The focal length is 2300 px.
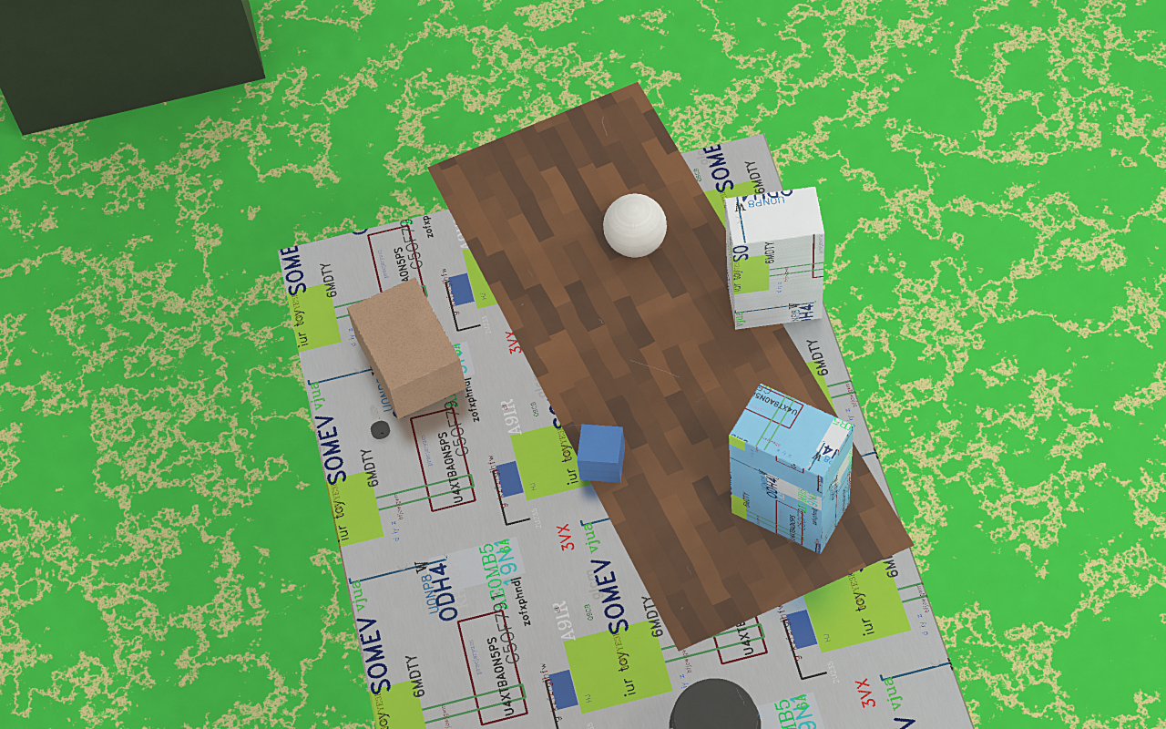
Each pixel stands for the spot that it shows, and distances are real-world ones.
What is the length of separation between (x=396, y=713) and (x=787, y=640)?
0.379 meters

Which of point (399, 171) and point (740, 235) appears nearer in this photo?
point (740, 235)

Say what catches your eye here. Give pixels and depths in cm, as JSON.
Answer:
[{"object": "key", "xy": [378, 425], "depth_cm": 234.7}]

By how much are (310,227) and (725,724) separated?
5.335 ft

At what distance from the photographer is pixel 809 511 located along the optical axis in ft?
7.134

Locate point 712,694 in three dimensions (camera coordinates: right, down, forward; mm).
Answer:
(115, 293, 2040)

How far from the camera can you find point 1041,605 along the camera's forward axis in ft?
10.051

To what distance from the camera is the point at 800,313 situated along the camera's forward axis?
7.757 ft

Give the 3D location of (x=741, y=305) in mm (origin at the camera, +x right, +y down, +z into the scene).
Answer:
(162, -60, 2339)

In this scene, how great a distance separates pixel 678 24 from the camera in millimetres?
3615

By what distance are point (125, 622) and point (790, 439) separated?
1.343m

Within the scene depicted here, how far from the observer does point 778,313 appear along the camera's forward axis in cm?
235.8

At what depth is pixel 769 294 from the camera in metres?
2.326

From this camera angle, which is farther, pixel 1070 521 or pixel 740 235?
pixel 1070 521

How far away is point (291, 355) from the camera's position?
3352 millimetres

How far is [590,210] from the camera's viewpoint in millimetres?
2468

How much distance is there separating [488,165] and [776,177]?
314mm

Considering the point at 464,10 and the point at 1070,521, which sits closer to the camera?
the point at 1070,521
